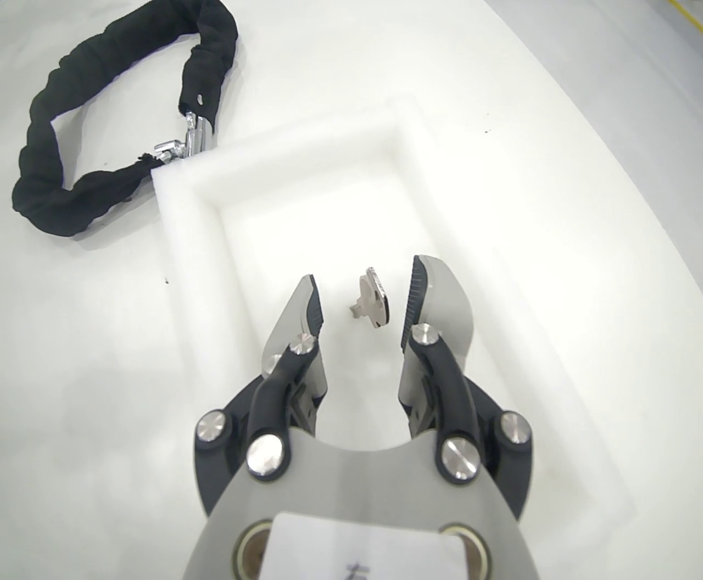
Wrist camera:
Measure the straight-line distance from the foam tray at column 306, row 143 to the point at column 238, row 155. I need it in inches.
1.8 in
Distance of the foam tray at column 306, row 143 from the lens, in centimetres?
17.8 cm
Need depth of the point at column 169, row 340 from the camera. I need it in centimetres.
15.7 cm
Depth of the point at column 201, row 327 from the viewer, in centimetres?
14.3 cm
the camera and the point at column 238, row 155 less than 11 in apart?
yes
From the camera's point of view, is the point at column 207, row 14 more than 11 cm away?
yes
